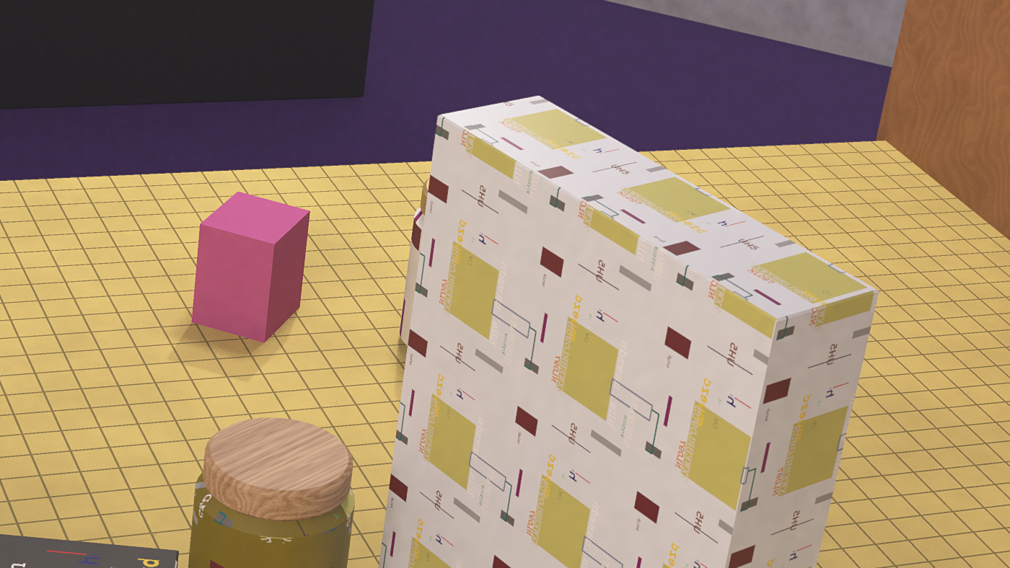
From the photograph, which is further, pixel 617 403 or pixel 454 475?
pixel 454 475

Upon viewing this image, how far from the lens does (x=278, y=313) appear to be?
134.8cm

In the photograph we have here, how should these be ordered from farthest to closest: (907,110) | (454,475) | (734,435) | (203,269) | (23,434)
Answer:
(907,110) → (203,269) → (23,434) → (454,475) → (734,435)

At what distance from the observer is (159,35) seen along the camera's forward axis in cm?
380.2

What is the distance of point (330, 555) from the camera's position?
98.8 centimetres

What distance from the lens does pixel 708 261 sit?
852 millimetres

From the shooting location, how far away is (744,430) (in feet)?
2.758

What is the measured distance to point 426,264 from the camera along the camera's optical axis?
3.169ft

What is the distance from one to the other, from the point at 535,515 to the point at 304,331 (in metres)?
0.436

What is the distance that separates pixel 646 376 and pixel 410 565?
19.0 cm

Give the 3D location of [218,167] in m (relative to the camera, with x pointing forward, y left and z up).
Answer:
(3.674, 0.443, 0.180)

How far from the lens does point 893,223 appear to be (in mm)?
1605

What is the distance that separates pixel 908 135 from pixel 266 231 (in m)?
0.578

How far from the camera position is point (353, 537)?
1173 millimetres

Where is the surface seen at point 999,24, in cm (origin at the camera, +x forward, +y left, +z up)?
(160.0, -33.3, 17.5)

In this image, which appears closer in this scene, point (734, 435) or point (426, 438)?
point (734, 435)

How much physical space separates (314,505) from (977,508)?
1.489ft

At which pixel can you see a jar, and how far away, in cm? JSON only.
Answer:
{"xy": [273, 498], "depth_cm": 96.4}
